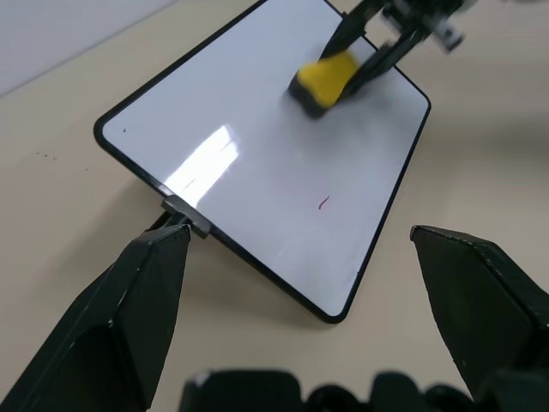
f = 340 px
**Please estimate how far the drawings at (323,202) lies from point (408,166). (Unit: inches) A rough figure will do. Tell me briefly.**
5 inches

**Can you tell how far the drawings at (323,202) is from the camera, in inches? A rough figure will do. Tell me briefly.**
Maybe 10 inches.

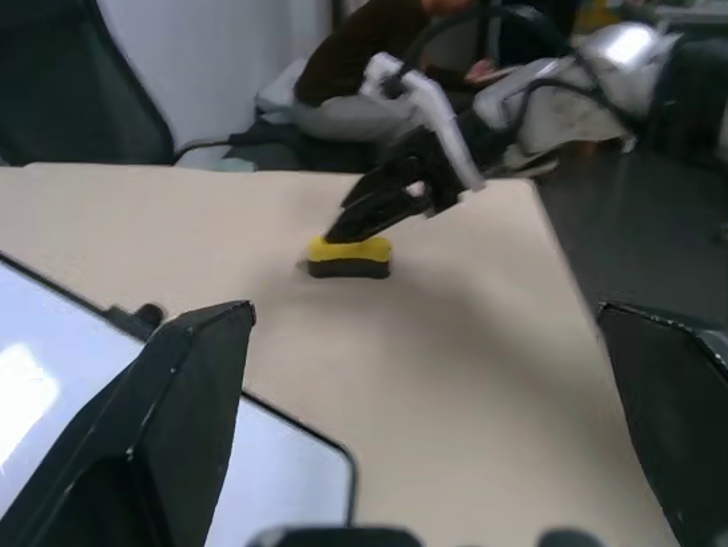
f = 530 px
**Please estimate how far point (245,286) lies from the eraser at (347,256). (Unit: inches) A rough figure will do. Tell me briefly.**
3 inches

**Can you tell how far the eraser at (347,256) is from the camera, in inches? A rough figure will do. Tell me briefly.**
Maybe 16 inches.

